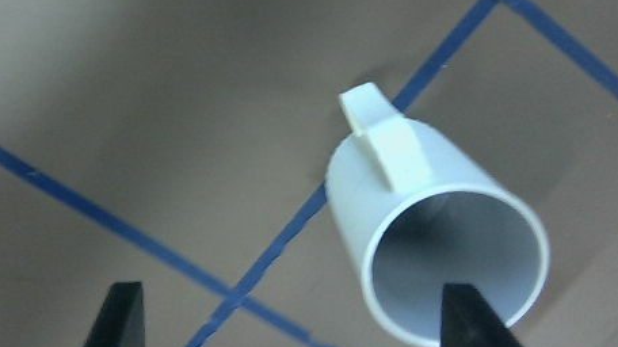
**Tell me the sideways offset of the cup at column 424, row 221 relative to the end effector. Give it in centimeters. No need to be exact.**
Looks like 9 centimeters right.

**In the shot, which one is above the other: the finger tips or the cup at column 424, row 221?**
The cup at column 424, row 221 appears above the finger tips in the shot.

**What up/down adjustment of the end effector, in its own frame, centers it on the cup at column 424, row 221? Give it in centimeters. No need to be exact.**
It's 4 centimeters down.

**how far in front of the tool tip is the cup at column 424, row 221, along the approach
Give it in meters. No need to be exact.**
Roughly 0.19 meters ahead of the tips.

